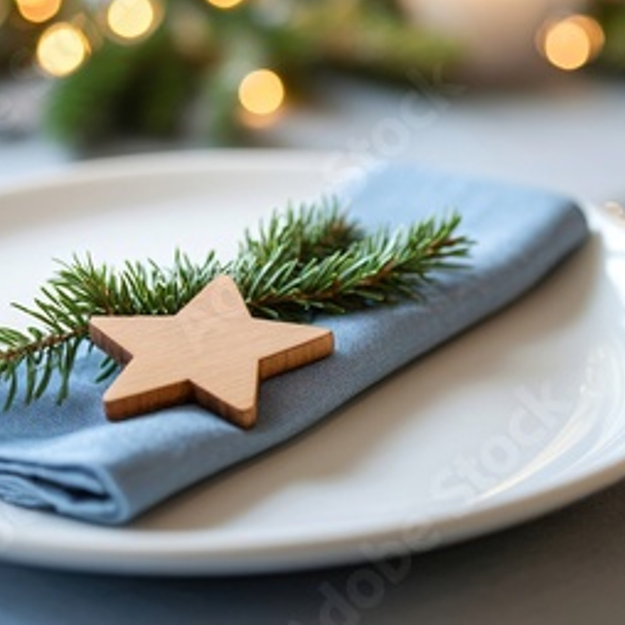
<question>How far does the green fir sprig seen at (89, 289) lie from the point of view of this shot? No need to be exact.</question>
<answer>It's roughly 0.64 metres from the lens.</answer>
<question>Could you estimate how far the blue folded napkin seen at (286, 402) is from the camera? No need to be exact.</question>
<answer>Its depth is about 0.61 metres.</answer>
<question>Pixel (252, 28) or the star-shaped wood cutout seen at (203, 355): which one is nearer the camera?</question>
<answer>The star-shaped wood cutout seen at (203, 355) is closest.</answer>
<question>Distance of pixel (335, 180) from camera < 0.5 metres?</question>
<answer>no</answer>
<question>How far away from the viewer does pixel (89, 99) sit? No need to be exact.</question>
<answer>Roughly 0.88 metres.</answer>
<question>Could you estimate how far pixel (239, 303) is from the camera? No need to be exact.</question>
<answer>Pixel (239, 303) sits about 0.64 metres away.</answer>
